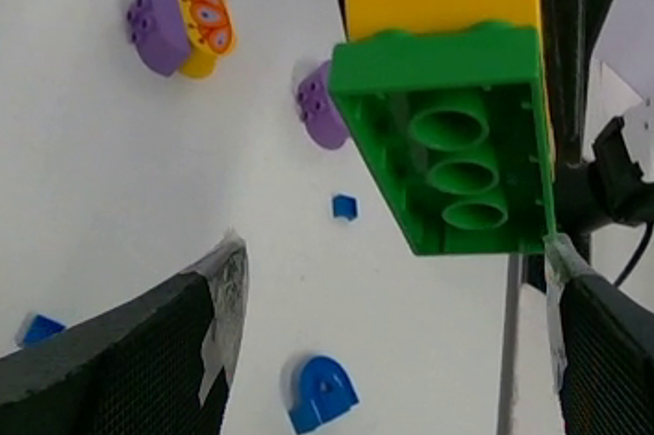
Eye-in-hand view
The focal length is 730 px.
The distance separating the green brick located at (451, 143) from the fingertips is 4 cm.
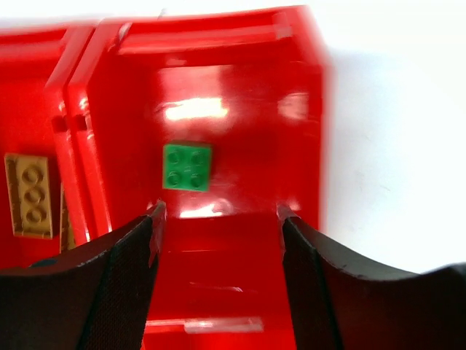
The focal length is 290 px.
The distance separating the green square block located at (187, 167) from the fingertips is 6 cm.
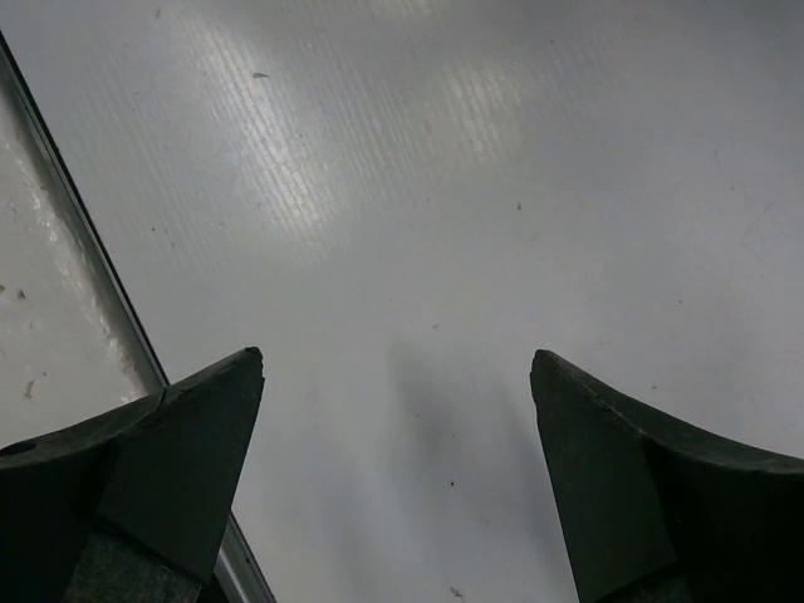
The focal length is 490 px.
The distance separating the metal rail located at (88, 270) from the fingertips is 19 cm.
